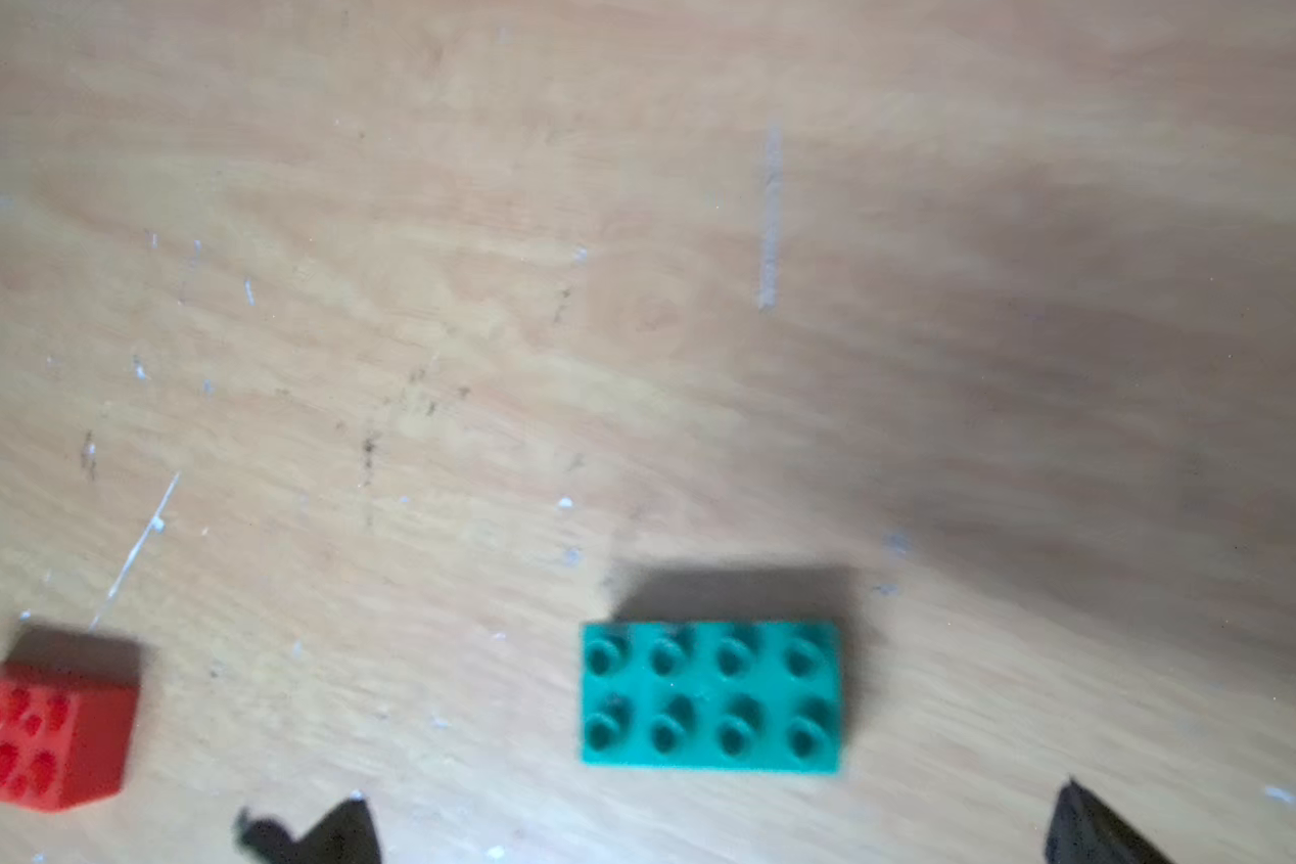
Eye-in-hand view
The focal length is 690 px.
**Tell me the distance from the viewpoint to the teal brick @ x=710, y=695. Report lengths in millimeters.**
160 millimeters

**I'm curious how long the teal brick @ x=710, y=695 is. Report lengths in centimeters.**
6.3 centimeters

